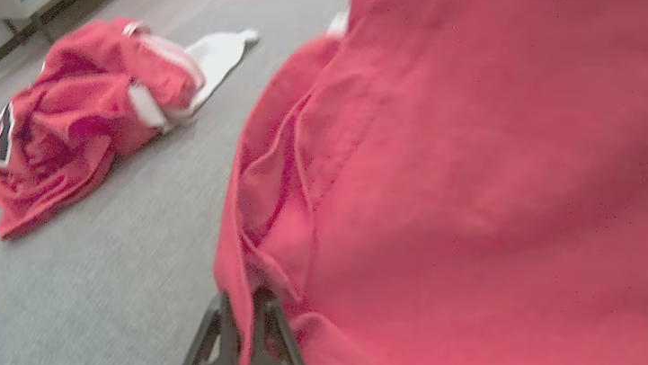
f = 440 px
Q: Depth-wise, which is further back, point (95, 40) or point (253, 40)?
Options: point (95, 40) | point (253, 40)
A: point (253, 40)
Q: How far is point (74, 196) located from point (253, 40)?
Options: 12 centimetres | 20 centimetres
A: 20 centimetres
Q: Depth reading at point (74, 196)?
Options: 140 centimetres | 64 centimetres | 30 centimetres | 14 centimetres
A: 30 centimetres
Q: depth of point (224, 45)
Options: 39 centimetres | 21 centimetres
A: 39 centimetres
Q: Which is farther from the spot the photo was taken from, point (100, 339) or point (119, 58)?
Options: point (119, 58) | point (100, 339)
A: point (119, 58)
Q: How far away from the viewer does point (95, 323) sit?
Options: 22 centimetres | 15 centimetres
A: 22 centimetres
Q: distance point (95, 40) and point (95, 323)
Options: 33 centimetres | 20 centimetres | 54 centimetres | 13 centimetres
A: 20 centimetres
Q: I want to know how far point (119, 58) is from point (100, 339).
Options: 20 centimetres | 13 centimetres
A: 20 centimetres
